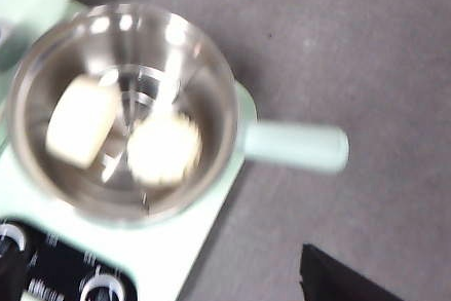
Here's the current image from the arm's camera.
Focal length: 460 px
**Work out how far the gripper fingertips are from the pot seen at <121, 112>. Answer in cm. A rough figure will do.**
23 cm

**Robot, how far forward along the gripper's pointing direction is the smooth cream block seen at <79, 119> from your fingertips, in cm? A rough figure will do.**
20 cm

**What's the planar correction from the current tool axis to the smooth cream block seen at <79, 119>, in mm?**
57 mm left and 22 mm down

